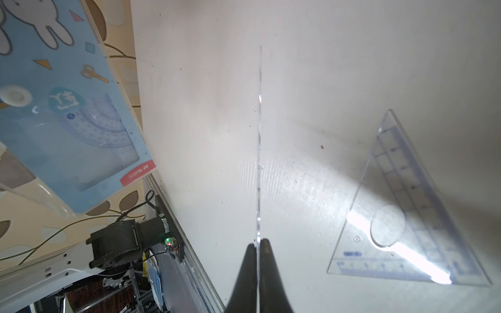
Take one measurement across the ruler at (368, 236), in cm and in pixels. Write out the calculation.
Physical size ~ 7.7 cm
Opposite edges: (331, 258), (438, 197)
Apparent size = sqrt((438 - 331)**2 + (258 - 197)**2) = 123 px
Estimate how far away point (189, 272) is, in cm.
40.6
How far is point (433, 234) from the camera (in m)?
0.089
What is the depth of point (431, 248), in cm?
9.0
